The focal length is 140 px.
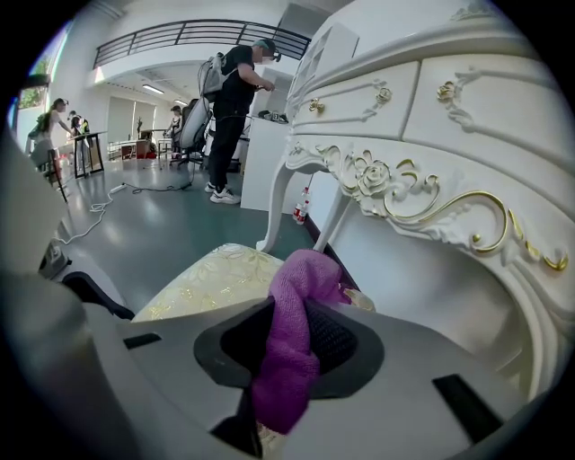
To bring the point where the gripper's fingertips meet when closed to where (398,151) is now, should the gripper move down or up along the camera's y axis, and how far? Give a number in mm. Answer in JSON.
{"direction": "up", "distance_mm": 133}

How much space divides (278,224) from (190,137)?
102.9 cm

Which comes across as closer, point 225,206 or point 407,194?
point 407,194

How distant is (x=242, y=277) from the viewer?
0.458 feet

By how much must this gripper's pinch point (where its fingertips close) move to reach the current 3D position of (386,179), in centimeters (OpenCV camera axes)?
(10.5, -10.4, 0.6)

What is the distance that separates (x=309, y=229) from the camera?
45.33 inches

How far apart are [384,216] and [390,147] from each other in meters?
0.08

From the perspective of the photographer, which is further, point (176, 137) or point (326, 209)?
point (176, 137)

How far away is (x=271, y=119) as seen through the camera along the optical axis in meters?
0.92

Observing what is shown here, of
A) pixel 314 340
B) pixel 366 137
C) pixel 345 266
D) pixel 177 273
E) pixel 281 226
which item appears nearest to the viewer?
pixel 314 340

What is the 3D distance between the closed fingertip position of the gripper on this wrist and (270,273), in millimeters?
51

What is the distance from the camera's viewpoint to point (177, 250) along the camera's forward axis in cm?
63.3

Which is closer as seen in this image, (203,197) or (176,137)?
(203,197)

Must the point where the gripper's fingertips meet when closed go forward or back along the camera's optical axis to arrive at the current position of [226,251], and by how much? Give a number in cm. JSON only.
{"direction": "forward", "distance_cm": 6.3}

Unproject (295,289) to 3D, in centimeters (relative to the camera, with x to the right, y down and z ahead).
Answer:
(0.5, 4.7, 10.2)

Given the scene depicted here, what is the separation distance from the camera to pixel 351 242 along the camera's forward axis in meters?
0.70

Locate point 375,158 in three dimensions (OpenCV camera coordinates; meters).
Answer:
(0.098, -0.081, 0.128)

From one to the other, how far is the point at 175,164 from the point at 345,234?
10.179 ft

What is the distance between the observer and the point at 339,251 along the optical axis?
0.79 metres

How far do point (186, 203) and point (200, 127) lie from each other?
667mm

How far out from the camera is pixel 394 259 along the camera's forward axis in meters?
0.47

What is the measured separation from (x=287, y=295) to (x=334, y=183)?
0.93m

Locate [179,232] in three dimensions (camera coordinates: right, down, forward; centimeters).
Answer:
(-71.9, 1.5, 74.5)

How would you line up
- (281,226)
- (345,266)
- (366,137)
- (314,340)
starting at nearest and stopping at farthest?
(314,340) < (366,137) < (345,266) < (281,226)

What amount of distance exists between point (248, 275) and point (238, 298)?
3.1cm

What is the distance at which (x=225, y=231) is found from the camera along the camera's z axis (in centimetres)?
89.0

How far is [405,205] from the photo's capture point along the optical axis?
0.319 feet
